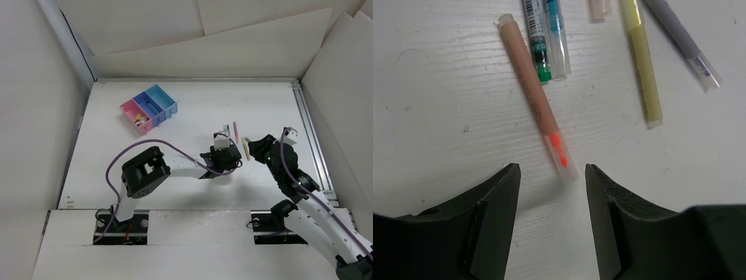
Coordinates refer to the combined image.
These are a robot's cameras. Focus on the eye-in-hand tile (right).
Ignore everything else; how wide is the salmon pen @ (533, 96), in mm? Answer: ~12 millimeters
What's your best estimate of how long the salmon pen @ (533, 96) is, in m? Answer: ~0.122 meters
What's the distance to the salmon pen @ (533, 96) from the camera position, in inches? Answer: ~6.1 inches
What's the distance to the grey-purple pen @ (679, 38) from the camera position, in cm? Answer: ~19.2 centimeters
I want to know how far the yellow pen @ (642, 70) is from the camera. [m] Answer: ~0.183 meters
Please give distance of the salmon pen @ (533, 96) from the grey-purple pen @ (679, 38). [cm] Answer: ~13.8 centimeters
